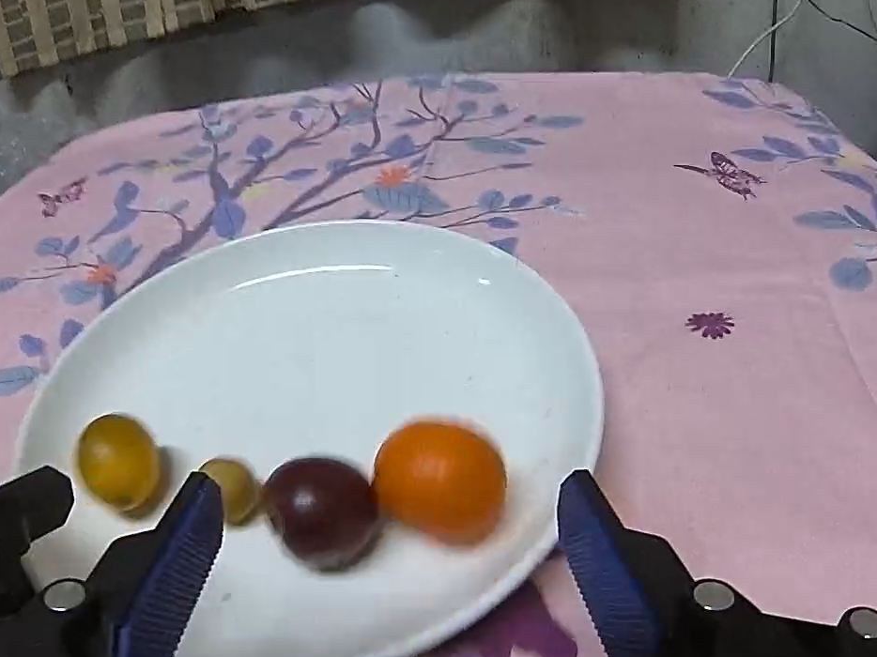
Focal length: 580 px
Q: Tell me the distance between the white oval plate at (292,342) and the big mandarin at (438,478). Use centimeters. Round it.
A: 14 centimetres.
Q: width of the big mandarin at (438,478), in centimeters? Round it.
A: 4 centimetres.
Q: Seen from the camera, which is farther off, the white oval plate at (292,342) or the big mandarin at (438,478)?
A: The white oval plate.
